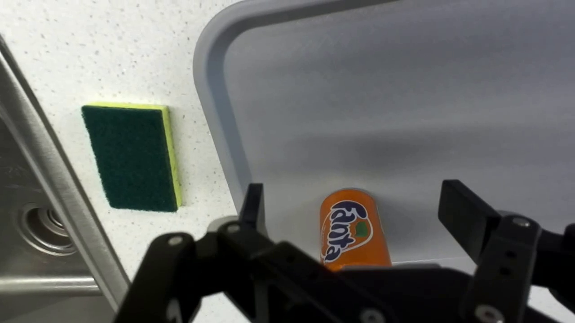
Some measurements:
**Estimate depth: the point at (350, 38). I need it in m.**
0.255 meters

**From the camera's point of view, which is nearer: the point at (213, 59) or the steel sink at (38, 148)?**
the point at (213, 59)

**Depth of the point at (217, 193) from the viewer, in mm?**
338 millimeters

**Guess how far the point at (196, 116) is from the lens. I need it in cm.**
29.8 centimeters

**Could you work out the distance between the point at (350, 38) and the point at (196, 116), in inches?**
5.9 inches

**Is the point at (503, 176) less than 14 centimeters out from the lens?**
no

